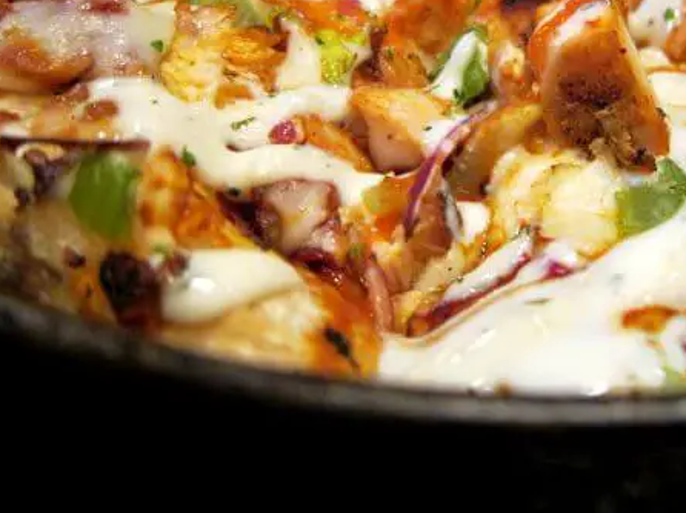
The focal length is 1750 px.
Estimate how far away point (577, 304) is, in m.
0.243
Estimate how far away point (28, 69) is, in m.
0.266
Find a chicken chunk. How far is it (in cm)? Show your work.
Location: (597, 80)
Endpoints: (559, 5), (642, 168)
Span in pixels = sqrt((642 - 559)^2 + (168 - 5)^2) = 183 px
Actual span ≈ 2.8 cm
Depth = focal length * actual span / span in pixels = 1750 * 2.8 / 183 = 26.8 cm
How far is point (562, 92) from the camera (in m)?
0.274
